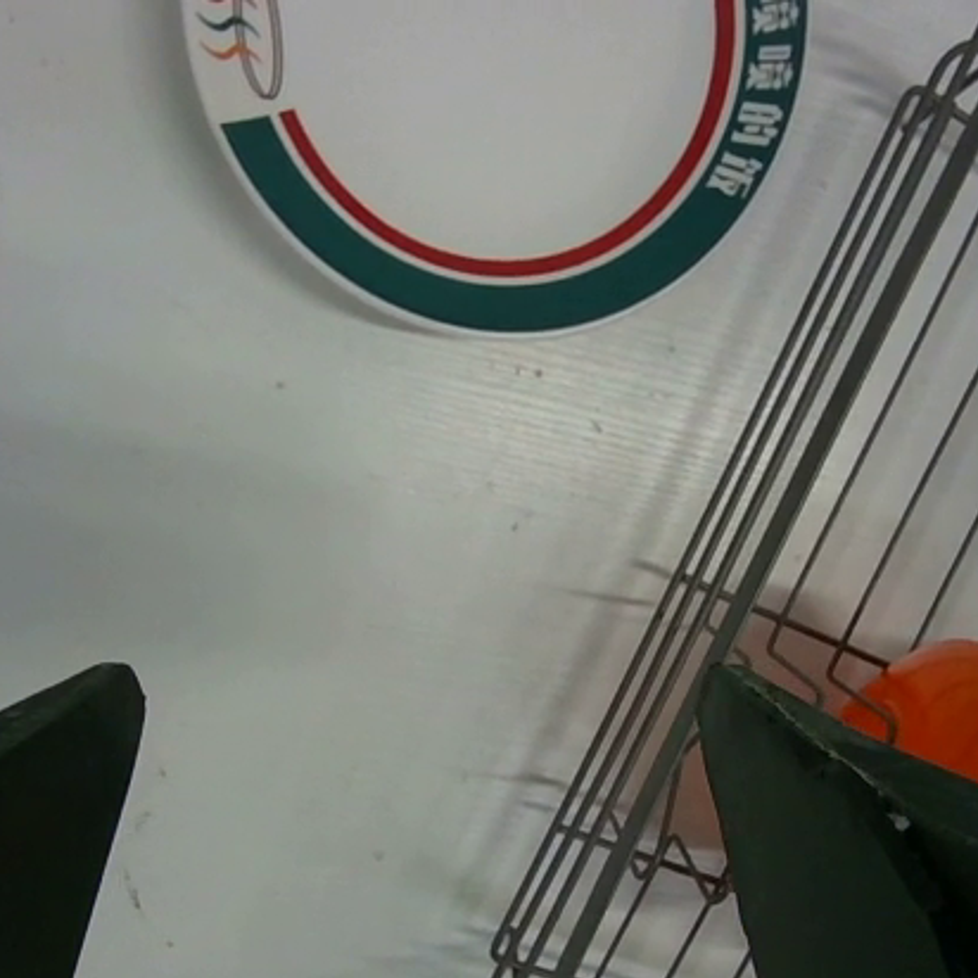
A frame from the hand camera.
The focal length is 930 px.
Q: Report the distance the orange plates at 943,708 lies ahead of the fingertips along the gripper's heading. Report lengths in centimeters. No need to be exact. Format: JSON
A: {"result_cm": 7}
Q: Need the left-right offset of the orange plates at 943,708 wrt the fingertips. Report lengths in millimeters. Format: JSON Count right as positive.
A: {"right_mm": 163}
